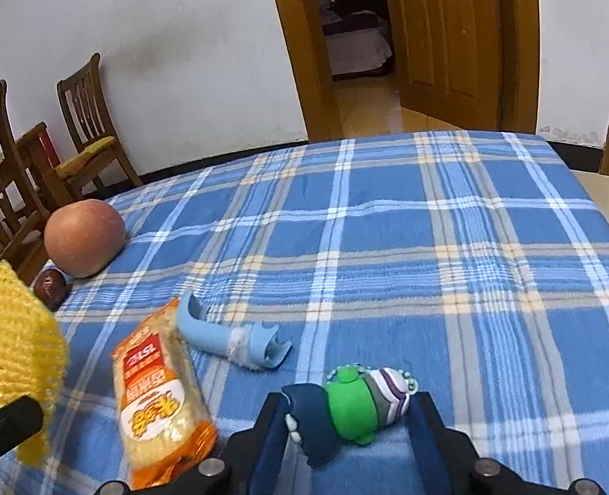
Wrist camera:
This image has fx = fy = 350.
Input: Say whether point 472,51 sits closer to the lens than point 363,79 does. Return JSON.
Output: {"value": true}
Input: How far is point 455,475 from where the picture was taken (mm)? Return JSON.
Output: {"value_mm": 63}
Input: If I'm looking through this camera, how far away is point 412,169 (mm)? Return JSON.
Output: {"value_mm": 256}
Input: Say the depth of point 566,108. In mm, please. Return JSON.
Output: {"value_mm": 1051}
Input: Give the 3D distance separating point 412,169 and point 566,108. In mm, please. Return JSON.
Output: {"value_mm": 1355}
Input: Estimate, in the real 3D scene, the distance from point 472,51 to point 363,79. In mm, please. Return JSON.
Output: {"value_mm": 1667}
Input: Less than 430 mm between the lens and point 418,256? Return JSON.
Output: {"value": true}
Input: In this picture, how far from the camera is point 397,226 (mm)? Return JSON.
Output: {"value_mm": 206}
